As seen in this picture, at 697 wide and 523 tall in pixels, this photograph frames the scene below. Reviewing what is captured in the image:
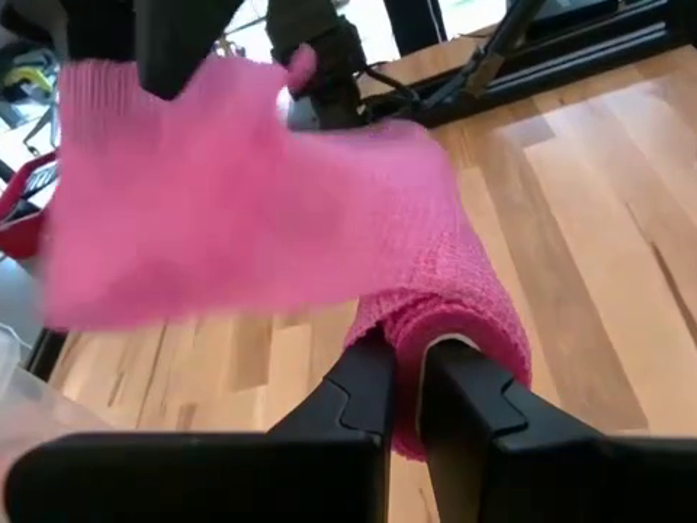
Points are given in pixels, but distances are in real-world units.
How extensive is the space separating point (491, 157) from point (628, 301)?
201mm

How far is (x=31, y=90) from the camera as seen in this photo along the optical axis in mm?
2808

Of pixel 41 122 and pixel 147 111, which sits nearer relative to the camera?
pixel 147 111

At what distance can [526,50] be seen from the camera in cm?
52.3

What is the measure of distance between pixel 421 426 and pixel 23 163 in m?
3.27

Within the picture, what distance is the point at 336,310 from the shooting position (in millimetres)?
423

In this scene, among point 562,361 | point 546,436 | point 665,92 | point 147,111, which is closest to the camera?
point 546,436

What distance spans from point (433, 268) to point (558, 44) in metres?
0.52

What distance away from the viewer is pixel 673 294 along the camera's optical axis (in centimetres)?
32.0

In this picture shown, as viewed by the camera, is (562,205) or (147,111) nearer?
(147,111)

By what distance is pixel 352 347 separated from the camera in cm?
9.1

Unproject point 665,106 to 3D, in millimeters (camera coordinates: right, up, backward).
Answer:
(291, 142, -428)

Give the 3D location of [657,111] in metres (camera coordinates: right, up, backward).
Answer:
(0.283, 0.138, -0.428)

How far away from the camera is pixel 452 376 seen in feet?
0.25

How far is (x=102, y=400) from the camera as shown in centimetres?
45.5

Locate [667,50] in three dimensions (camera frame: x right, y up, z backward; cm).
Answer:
(32.2, 21.3, -47.1)

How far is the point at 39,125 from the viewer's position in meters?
3.01

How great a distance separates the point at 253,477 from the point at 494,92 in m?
0.54

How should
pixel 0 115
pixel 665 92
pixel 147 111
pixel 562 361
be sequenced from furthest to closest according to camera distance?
1. pixel 0 115
2. pixel 665 92
3. pixel 562 361
4. pixel 147 111

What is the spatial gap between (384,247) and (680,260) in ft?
1.02

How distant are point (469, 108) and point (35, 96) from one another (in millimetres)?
3211

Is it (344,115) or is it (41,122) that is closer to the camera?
(344,115)

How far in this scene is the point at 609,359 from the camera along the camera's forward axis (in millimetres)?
309
